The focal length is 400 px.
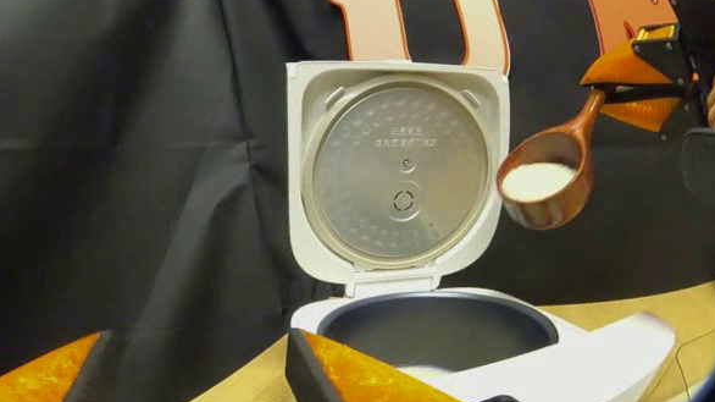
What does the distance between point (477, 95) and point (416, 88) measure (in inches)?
2.90

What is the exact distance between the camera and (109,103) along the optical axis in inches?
22.08

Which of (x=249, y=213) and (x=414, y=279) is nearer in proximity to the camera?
(x=414, y=279)

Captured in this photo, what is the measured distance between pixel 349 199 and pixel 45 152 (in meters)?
0.46

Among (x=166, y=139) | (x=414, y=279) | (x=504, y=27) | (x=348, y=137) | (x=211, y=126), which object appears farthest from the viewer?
(x=211, y=126)

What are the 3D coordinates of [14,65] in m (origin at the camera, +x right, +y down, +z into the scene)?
(-0.481, -0.228, 0.370)

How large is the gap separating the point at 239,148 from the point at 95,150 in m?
0.34

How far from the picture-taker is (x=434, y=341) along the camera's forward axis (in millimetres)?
435

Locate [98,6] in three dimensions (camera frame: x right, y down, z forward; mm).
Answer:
(-443, -414, 515)

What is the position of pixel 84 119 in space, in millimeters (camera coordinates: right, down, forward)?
(-440, -153, 512)

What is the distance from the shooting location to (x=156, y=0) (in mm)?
661

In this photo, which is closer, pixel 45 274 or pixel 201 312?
pixel 45 274

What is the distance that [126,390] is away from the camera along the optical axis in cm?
58.6

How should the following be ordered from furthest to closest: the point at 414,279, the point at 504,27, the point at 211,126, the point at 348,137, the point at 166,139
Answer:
the point at 211,126, the point at 166,139, the point at 504,27, the point at 414,279, the point at 348,137

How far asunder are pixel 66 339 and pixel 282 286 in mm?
482

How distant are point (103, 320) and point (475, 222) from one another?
0.62 metres

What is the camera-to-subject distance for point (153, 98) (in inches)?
26.02

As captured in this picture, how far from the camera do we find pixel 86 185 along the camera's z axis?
524mm

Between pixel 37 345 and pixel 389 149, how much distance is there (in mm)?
616

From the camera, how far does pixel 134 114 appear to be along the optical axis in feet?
2.03

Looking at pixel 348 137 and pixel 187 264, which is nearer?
pixel 348 137

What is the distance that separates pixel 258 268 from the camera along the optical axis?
2.716 ft

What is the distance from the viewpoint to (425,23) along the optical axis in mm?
649
